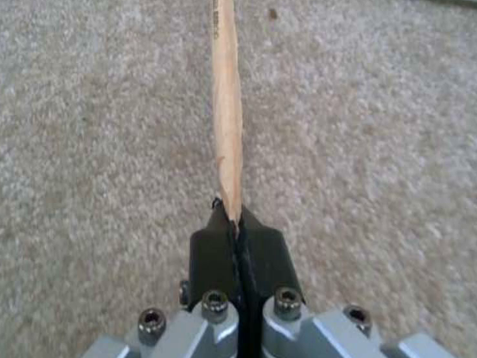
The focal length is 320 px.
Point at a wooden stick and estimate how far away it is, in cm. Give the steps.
Position in the image: (226, 80)
Edges: (213, 107), (241, 106)
Size in the image = sqrt((241 - 213)^2 + (107 - 106)^2) = 28 px
Real size: about 1.2 cm
Distance = focal length * real size / size in the image = 320 * 1.2 / 28 = 13.7 cm
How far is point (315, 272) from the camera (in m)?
0.141
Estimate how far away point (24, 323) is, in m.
0.128
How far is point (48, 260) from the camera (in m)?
0.142
